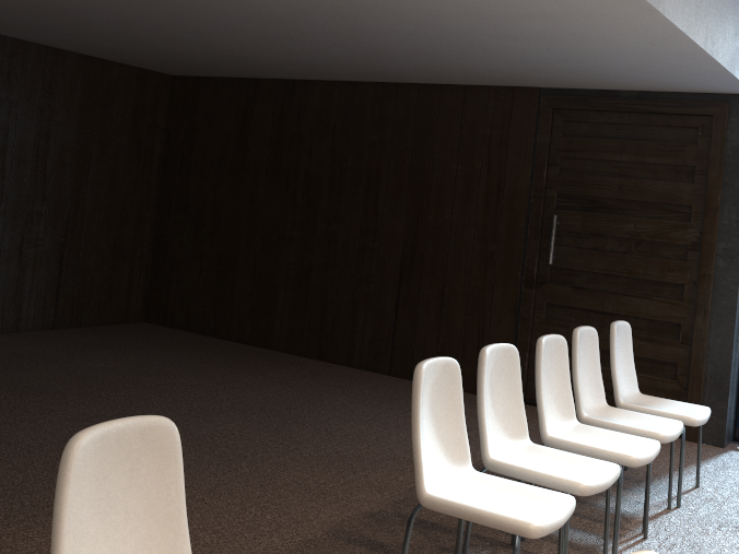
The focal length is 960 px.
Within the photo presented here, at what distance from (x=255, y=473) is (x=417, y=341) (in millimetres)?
3146

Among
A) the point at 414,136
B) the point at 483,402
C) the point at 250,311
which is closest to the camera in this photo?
the point at 483,402

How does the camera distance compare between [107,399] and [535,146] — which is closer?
[107,399]

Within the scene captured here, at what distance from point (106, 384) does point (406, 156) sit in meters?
3.04

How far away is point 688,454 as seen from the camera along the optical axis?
654cm

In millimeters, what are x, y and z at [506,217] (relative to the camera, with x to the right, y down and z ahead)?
(1080, -469, 7561)

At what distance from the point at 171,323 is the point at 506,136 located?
3.85m

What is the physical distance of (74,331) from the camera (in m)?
8.59

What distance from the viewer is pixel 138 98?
8.99m

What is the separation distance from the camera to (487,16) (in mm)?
4865

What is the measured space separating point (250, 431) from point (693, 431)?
10.3ft

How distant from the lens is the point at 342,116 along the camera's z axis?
27.3ft

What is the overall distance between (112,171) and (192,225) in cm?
93

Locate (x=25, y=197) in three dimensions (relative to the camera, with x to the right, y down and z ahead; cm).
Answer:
(-292, -68, 807)

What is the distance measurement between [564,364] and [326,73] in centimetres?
403

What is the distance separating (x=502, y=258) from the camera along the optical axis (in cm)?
759

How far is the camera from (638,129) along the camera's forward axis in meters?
7.07

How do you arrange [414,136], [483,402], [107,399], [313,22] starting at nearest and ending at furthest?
1. [483,402]
2. [313,22]
3. [107,399]
4. [414,136]

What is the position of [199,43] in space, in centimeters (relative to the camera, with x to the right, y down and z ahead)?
(-126, -172, 690)

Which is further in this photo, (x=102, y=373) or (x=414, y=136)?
(x=414, y=136)

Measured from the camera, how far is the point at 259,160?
8.80 metres

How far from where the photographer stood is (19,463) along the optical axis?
15.6 feet

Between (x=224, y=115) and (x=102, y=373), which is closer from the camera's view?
(x=102, y=373)
